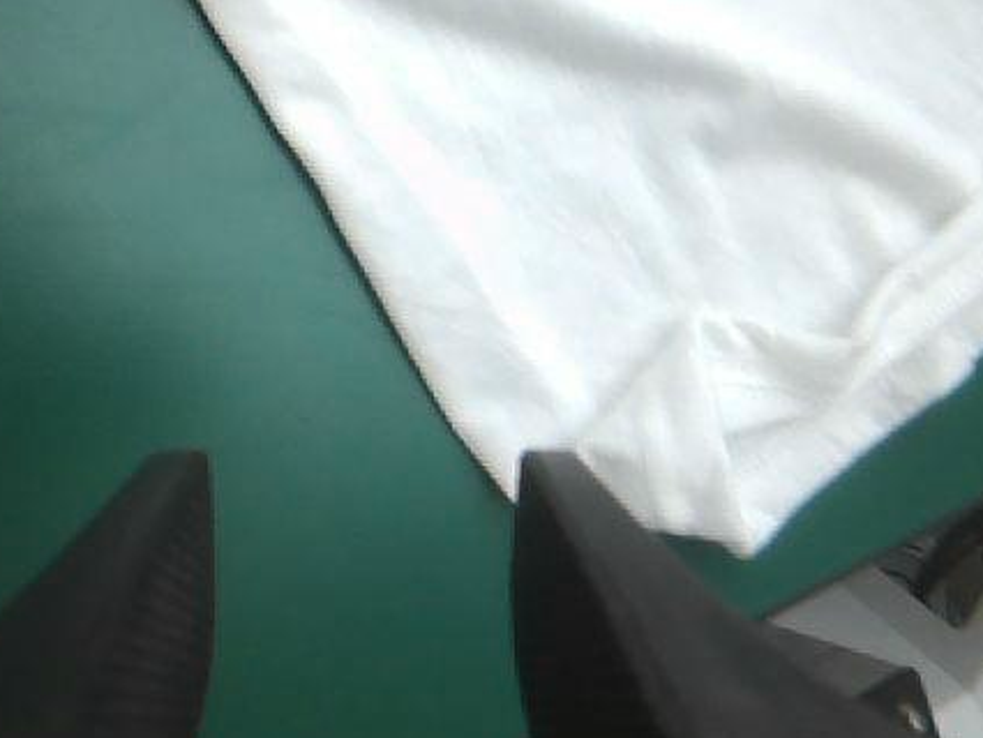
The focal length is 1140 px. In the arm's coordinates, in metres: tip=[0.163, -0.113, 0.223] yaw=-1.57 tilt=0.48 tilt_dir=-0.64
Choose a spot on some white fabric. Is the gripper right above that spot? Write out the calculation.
White fabric: pixel (677, 58)
Spot straight below the gripper: (177, 381)
Error right in the image ≈ 0.131 m
Error up in the image ≈ 0.077 m
Image right, in the arm's axes = (cos(yaw), sin(yaw)) = (cos(-1.57), sin(-1.57)) = (0.001, -1.000)
Image up, in the arm's axes = (-sin(yaw), cos(yaw)) = (1.000, 0.001)
Move = error right × image right + error up × image up = 0.131 × (0.001, -1.000) + 0.077 × (1.000, 0.001) = (0.077, -0.131) m
Goal = tip + move = (0.163, -0.113) + (0.077, -0.131) = (0.240, -0.244) m
Length of the move = √(0.077² + (-0.131)²) = 0.152 m
Lined up (within 0.02 m)? 0.152 ≥ 0.02, so no
